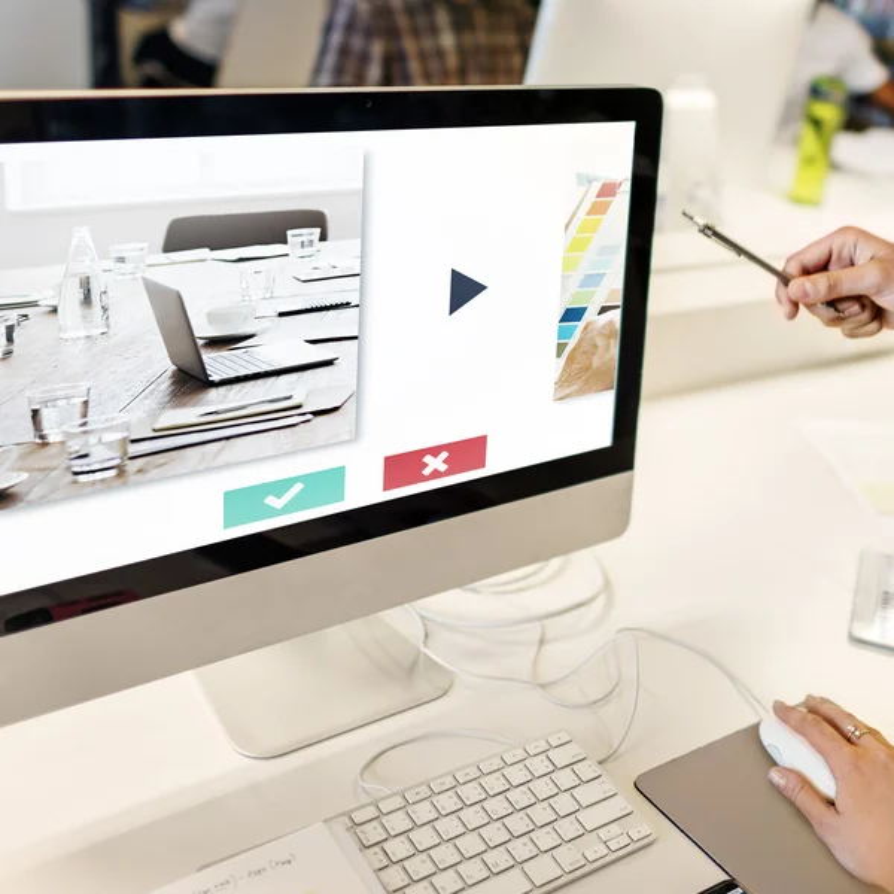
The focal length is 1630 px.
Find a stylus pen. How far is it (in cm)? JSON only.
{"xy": [744, 254], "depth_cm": 136.4}
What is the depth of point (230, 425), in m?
1.104
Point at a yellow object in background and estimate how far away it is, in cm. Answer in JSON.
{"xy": [818, 139], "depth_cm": 227.3}
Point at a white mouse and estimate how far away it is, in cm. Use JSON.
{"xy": [797, 756], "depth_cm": 117.8}
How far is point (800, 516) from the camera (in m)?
1.584
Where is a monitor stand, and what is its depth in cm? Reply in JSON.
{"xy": [318, 687], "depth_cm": 127.4}
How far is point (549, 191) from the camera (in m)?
1.185
